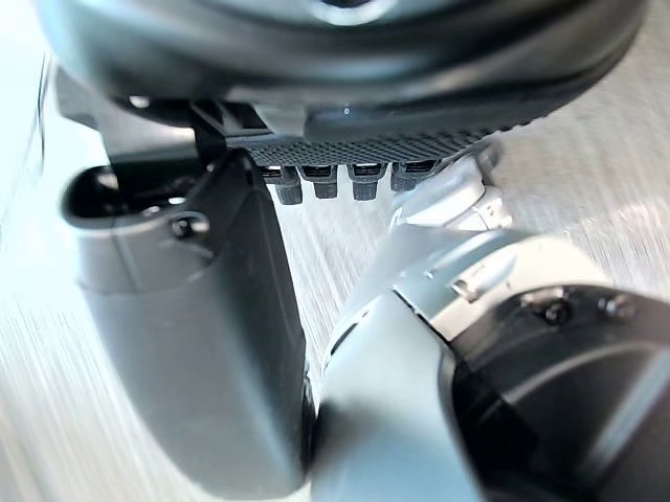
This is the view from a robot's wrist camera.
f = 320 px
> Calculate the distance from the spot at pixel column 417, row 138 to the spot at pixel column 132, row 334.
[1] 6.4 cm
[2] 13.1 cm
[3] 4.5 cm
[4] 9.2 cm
[1] 6.4 cm
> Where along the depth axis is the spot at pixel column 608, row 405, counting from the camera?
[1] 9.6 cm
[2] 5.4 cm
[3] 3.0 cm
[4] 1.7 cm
[2] 5.4 cm
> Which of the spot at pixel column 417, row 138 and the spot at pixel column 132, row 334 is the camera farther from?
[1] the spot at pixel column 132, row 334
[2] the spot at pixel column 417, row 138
[2] the spot at pixel column 417, row 138
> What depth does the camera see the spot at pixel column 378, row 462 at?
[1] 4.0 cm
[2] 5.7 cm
[2] 5.7 cm
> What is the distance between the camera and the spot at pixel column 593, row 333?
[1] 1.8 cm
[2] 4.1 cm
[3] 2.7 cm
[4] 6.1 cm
[4] 6.1 cm
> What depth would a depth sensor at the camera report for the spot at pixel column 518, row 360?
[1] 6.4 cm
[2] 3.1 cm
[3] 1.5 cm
[1] 6.4 cm
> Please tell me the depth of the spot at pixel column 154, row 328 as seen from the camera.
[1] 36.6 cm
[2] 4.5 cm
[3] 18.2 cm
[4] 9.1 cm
[2] 4.5 cm
